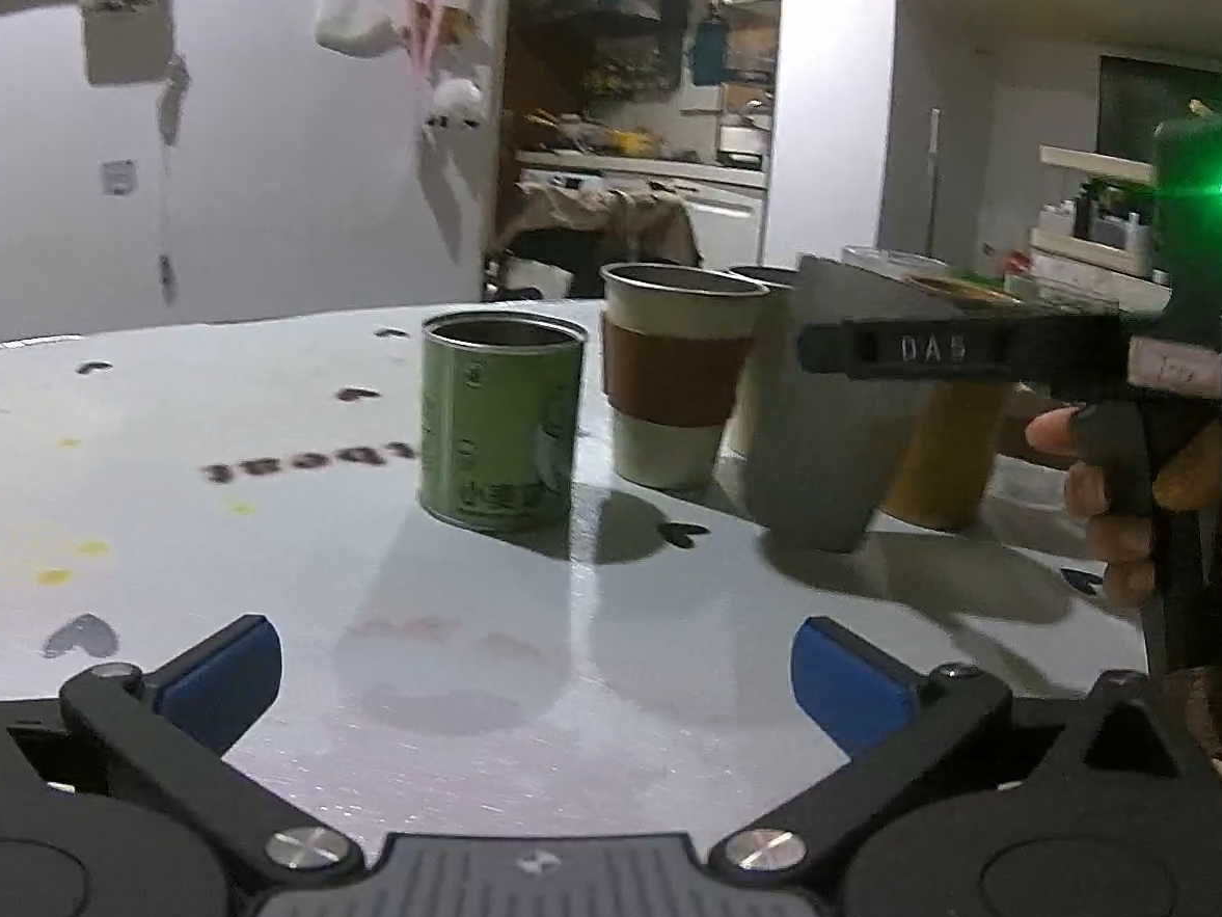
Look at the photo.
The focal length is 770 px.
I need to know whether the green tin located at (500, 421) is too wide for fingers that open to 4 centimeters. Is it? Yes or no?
Yes.
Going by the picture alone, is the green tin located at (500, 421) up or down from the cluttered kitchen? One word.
down
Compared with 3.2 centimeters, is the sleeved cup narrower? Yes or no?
No.
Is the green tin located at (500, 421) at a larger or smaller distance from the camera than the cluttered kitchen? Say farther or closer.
closer
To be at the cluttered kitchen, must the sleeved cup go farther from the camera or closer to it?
farther
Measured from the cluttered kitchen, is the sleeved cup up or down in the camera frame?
down
